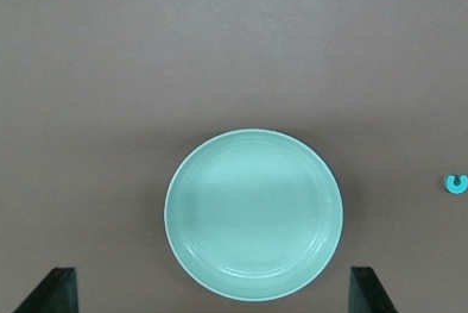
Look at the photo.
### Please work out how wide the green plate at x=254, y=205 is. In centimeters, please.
19.5 centimeters.

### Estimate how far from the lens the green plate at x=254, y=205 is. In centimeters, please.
52.6 centimeters.

